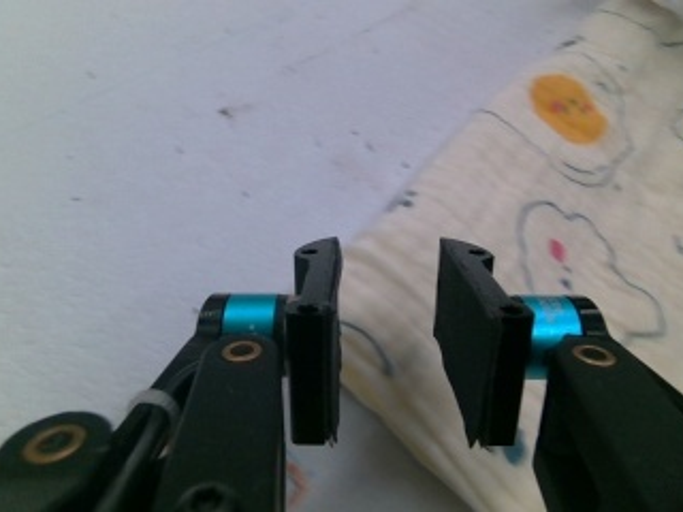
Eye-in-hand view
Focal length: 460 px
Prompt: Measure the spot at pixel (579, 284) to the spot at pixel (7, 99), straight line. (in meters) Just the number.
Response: 0.219

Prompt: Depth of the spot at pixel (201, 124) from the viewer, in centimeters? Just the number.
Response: 17.9

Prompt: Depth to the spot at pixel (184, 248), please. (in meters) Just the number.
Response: 0.147

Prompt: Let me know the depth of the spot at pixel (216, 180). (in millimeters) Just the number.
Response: 164

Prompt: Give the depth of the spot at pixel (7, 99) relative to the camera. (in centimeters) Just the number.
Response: 17.2

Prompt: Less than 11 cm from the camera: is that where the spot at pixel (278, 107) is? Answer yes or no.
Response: no

